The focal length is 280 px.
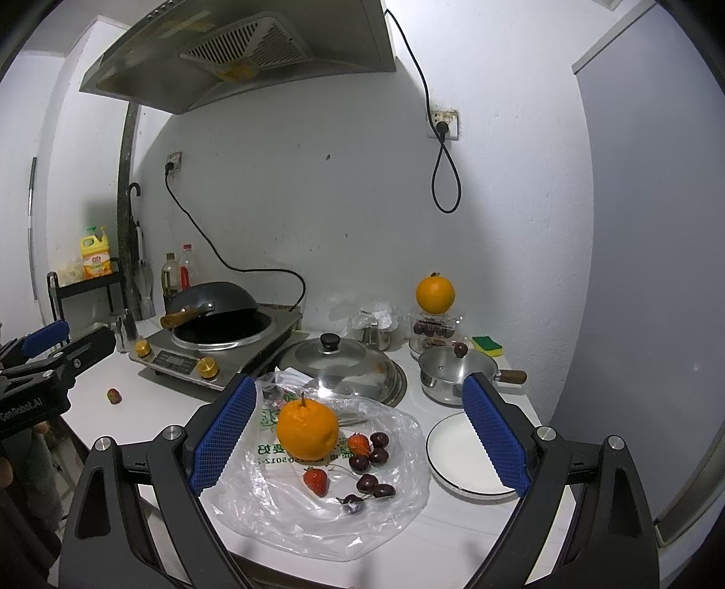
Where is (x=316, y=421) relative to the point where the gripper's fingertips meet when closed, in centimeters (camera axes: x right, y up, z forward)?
(-5.8, -13.4, 22.3)

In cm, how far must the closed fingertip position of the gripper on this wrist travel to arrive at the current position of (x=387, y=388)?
43.6

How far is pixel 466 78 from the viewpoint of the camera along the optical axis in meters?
0.597

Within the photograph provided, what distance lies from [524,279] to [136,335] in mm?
1183

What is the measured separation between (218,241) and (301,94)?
22.81 inches

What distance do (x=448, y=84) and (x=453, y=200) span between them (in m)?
0.376

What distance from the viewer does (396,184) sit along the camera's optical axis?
28.73 inches

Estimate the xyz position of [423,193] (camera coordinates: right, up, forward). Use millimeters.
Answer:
(179, 286, 720)

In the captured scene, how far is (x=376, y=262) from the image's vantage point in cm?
79.3

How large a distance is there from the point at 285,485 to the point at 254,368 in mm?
304

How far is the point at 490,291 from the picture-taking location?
742mm

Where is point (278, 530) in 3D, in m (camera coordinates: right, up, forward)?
(-0.094, -0.274, 0.230)

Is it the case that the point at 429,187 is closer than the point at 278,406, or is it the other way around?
the point at 278,406

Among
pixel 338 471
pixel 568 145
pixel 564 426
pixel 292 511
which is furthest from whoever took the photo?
pixel 568 145

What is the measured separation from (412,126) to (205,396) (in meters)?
0.857

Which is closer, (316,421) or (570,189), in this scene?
(316,421)

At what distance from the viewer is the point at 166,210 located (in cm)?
90.8

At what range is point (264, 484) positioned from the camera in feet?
0.939

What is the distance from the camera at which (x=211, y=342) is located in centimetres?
53.4

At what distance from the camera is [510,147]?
2.063 ft

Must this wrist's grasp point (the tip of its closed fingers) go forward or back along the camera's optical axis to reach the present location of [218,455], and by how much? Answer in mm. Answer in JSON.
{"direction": "back", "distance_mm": 58}

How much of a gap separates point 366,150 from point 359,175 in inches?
3.09

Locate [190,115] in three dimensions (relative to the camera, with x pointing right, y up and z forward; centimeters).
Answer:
(-67.6, 73.1, 79.3)

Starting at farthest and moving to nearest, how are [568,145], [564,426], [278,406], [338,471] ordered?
[568,145] → [564,426] → [278,406] → [338,471]

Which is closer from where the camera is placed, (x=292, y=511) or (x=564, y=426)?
(x=292, y=511)

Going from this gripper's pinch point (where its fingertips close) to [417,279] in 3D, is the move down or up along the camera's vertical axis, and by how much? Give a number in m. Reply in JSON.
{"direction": "up", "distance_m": 0.085}

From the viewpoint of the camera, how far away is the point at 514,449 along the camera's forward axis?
0.204ft
